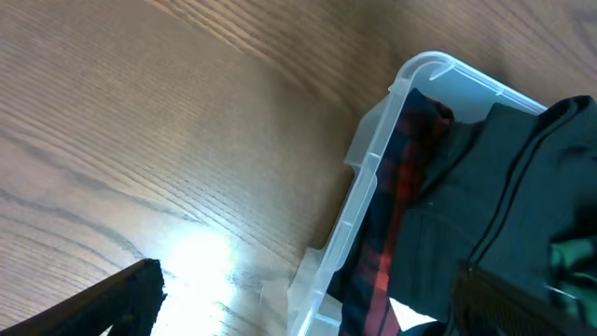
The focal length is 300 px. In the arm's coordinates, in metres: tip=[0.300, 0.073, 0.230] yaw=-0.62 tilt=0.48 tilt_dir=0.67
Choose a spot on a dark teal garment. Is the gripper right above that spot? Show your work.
Dark teal garment: at (508, 195)
Going straight down, the gripper lands at: (268, 200)
Error right in the image ≈ 0.161 m
Error up in the image ≈ 0.017 m
Image right, in the arm's axes = (cos(yaw), sin(yaw)) = (cos(-0.62), sin(-0.62)) = (0.814, -0.581)
Image up, in the arm's axes = (-sin(yaw), cos(yaw)) = (0.581, 0.814)
Move = error right × image right + error up × image up = 0.161 × (0.814, -0.581) + 0.017 × (0.581, 0.814) = (0.141, -0.080) m
Target = tip + move = (0.300, 0.073) + (0.141, -0.080) = (0.441, -0.007) m
Distance to move = √(0.141² + (-0.080)²) = 0.162 m
Lined up (within 0.02 m)? 0.162 ≥ 0.02, so no
